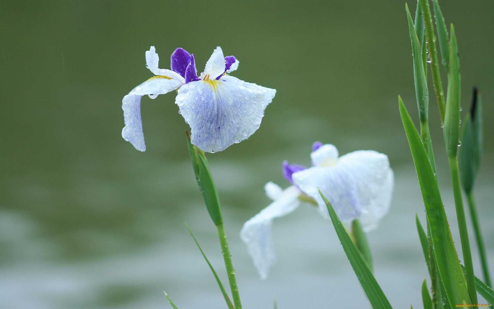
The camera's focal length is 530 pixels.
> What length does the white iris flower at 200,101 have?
114mm
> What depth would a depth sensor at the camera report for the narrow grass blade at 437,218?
359mm
